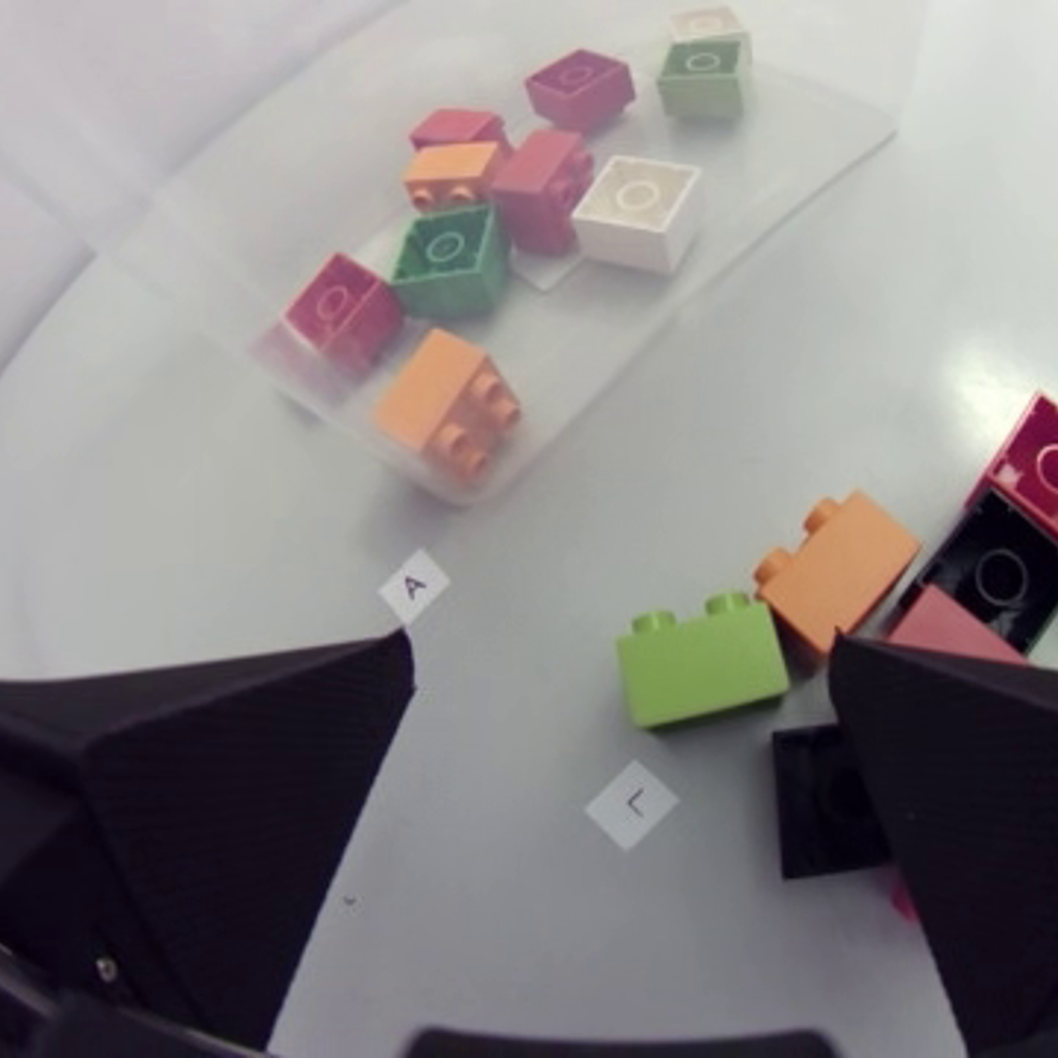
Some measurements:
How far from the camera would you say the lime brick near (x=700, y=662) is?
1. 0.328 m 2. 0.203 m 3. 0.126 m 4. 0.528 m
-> 3
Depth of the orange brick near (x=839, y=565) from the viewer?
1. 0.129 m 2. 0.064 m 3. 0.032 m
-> 1
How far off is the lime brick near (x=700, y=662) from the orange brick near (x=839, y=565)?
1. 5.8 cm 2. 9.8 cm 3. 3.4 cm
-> 3
